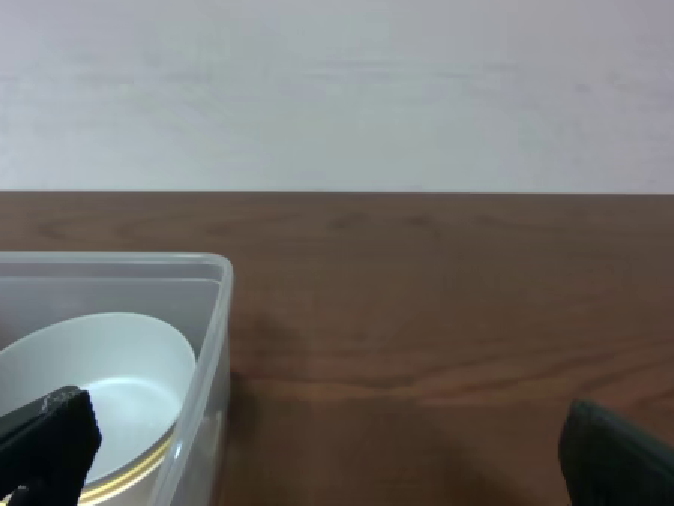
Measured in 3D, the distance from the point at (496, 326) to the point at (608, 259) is 17.7cm.
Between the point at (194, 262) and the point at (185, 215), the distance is 29.6cm.
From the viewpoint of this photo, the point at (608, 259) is 48.8cm away.
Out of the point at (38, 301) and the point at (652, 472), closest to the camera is the point at (652, 472).
